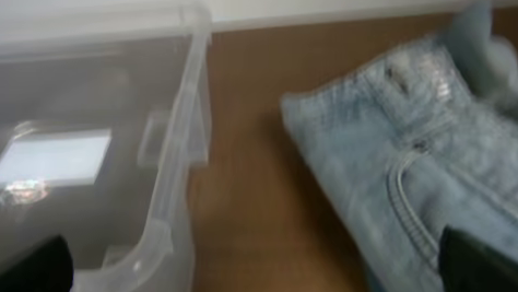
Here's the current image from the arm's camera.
- Need depth of the container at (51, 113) from the camera.
- 43.0 cm
- After a 30 cm push forward along its pointing axis, is the end effector still shy of the denim at (423, 163)? Reply YES or NO.
- NO
- In which direction and by how much should the end effector translate sideways to align with the container?
- left by 23.1 cm
- Please say whether the denim at (423, 163) lies to the right of the robot's hand. Reply YES or NO.
- YES
